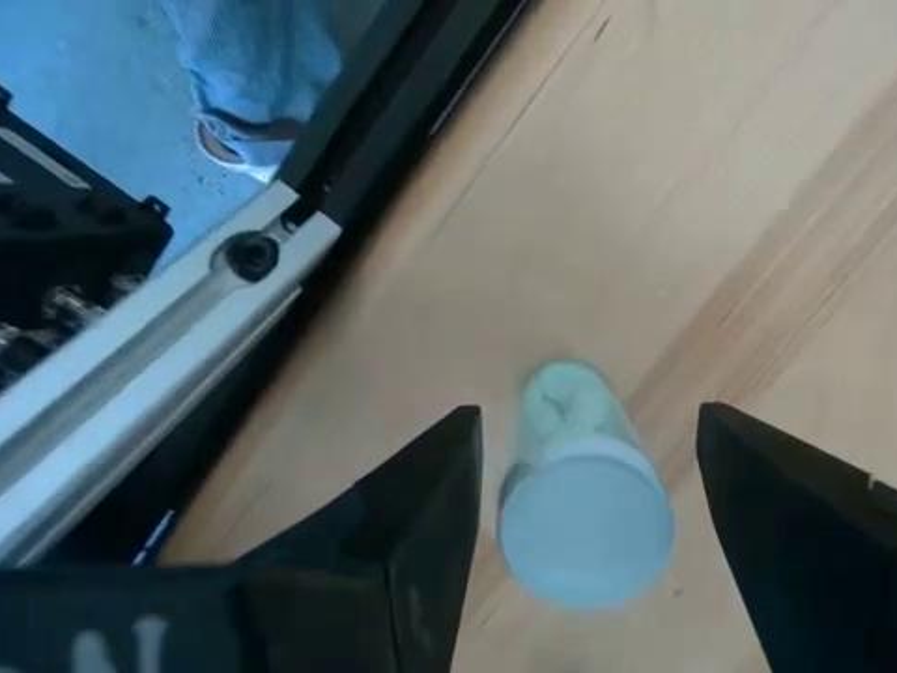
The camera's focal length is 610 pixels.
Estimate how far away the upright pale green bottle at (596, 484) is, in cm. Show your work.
Real size ≈ 2.3 cm
Edge pixels: (503, 484), (660, 484)
Size in the image = 660 − 503 = 157 px
Distance from the camera = focal length × real size ÷ size in the image = 610 × 2.3 ÷ 157 = 8.9 cm
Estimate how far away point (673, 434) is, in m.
0.156
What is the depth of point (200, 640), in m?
0.036
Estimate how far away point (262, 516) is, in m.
0.165
